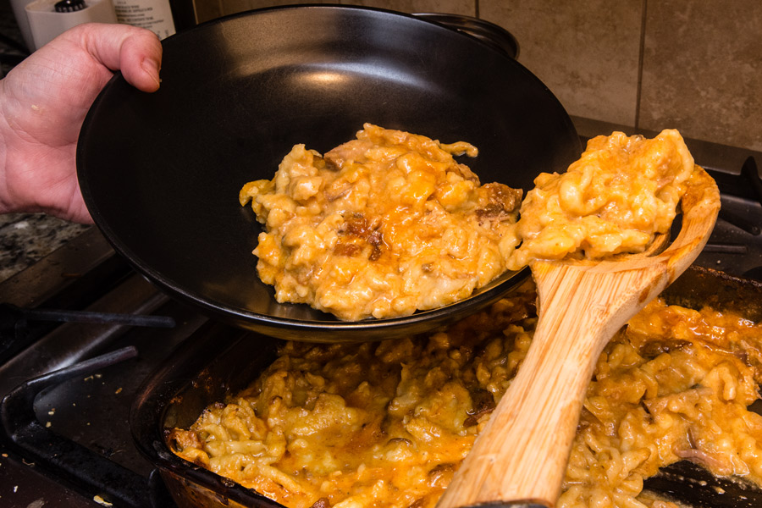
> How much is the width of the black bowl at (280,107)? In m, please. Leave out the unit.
0.205
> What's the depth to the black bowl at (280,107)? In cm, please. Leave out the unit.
47.7
